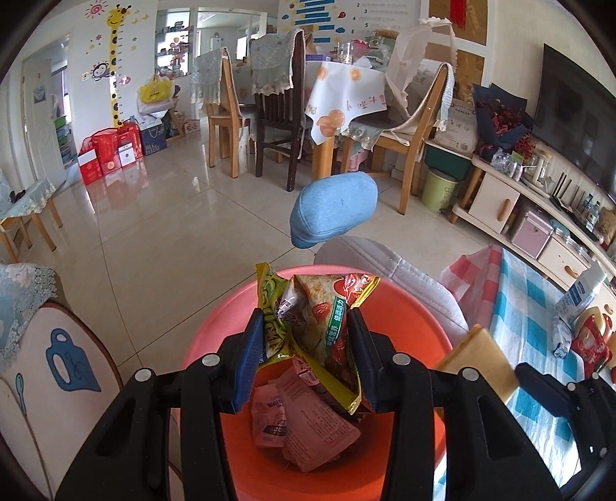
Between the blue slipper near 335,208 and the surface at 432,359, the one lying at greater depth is the blue slipper near 335,208.
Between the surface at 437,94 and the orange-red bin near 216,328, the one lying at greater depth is the surface at 437,94.
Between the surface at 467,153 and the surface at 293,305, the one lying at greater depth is the surface at 467,153.
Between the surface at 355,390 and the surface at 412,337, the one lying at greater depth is the surface at 412,337.
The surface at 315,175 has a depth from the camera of 124.1 cm.
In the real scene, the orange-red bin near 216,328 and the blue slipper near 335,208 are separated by 34.2 cm, point to point.
